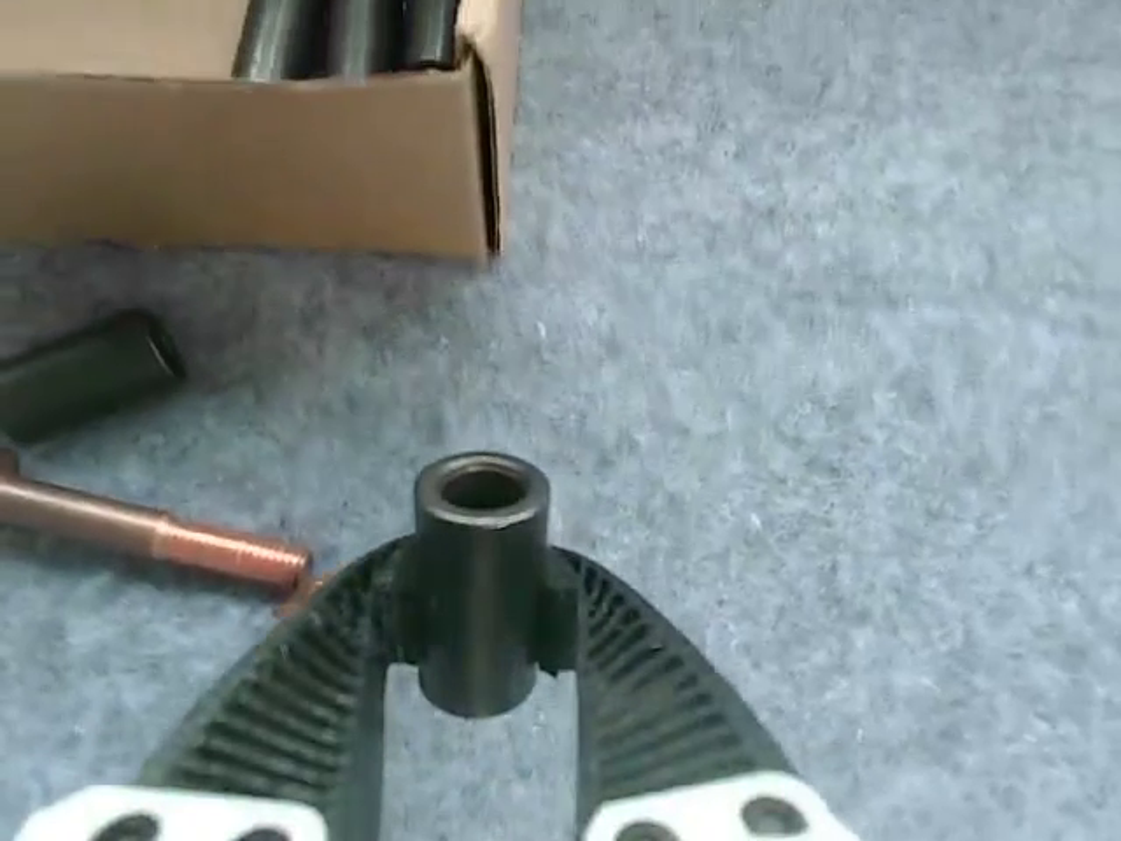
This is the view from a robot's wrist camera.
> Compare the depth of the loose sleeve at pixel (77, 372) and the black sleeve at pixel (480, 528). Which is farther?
The loose sleeve.
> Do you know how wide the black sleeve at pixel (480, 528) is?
20 mm.
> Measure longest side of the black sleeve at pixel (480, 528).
38 mm.
